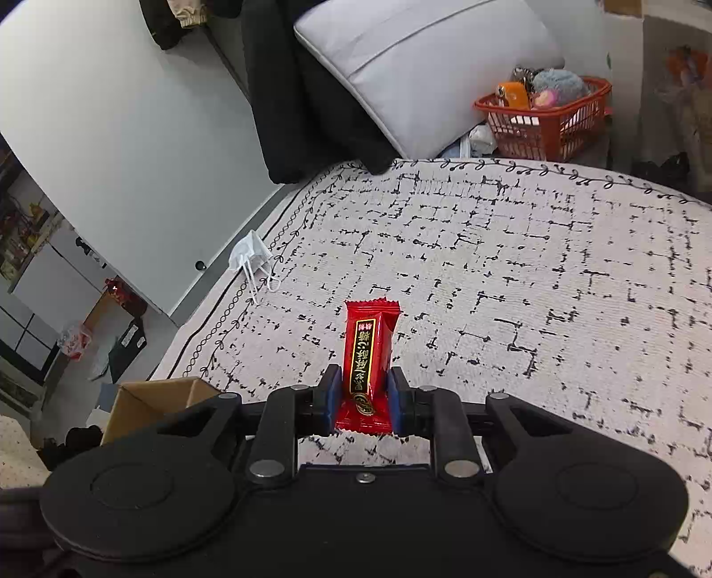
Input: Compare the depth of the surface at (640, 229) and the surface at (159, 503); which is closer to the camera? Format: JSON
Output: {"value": "surface at (159, 503)"}
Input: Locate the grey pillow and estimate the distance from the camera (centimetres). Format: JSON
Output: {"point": [427, 66], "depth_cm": 36.2}
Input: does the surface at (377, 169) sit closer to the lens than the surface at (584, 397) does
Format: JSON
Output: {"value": false}
